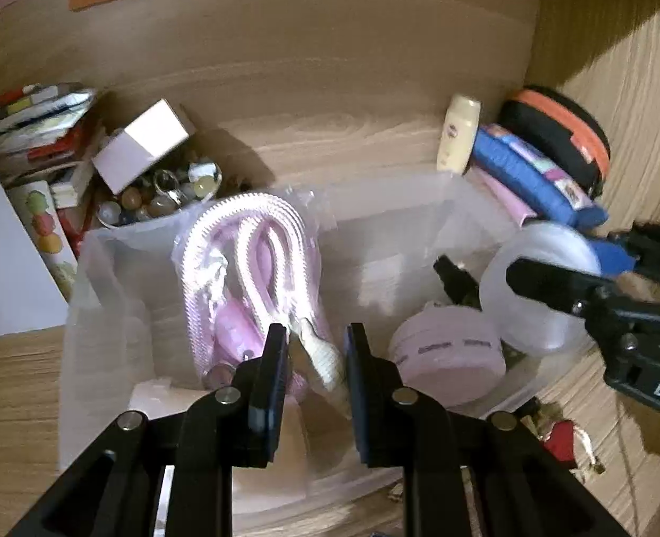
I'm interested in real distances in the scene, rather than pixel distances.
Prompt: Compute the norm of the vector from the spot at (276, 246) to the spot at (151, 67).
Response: Estimated: 20.0 cm.

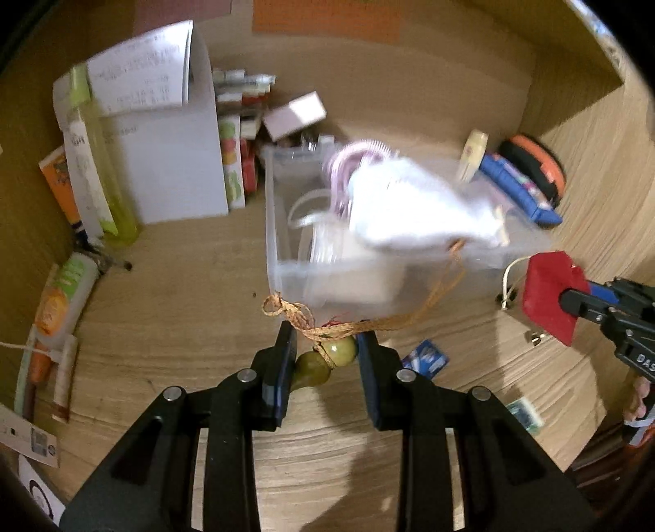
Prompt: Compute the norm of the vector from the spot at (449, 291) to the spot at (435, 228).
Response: Estimated: 8.5 cm.

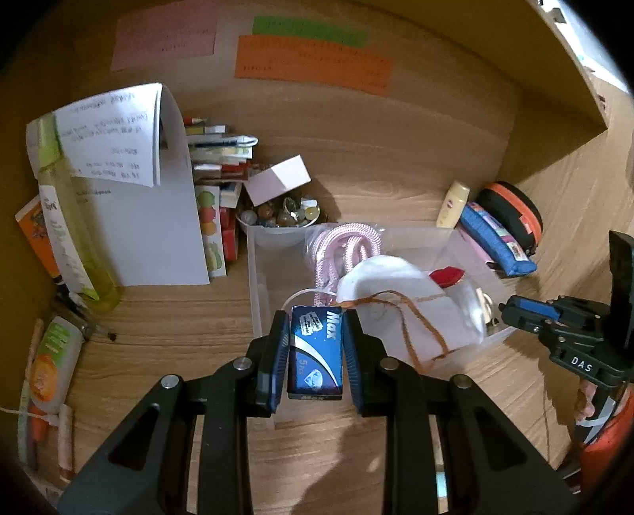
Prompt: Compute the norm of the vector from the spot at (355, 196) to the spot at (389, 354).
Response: Estimated: 30.5 cm.

